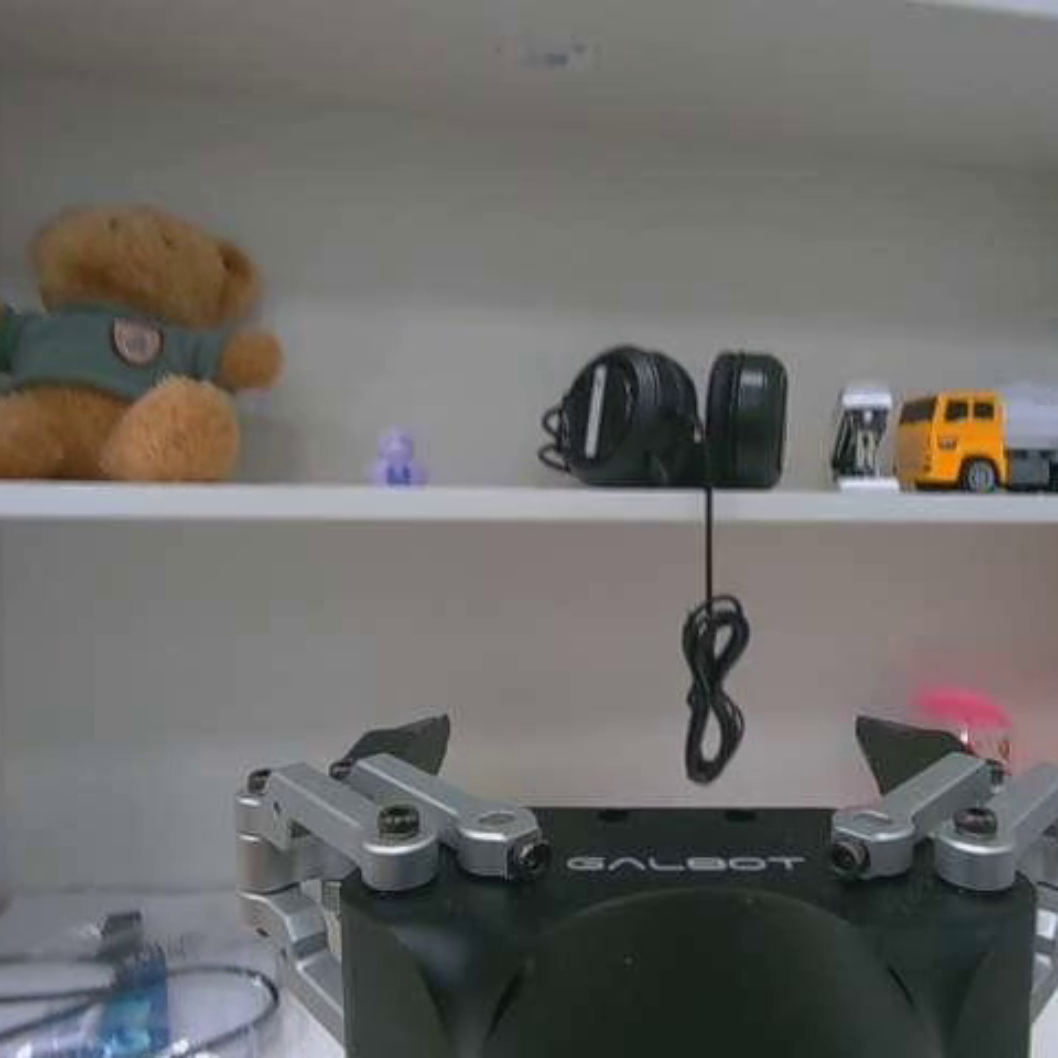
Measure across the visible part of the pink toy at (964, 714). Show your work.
Physical span ≈ 8.5 cm
Edges: (926, 690), (1010, 743)
Span in the image = √((1010 - 926)² + (743 - 690)²) = 99 px
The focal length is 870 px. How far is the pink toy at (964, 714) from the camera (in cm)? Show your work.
Distance = focal length × physical span / span in the image = 870 × 8.5 / 99 = 74.7 cm
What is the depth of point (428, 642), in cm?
74.2
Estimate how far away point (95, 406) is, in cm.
56.1
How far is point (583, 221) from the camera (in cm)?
75.5
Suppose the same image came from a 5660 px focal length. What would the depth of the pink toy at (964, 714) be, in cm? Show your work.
Distance = focal length × physical span / span in the image = 5660 × 8.5 / 99 = 486.0 cm
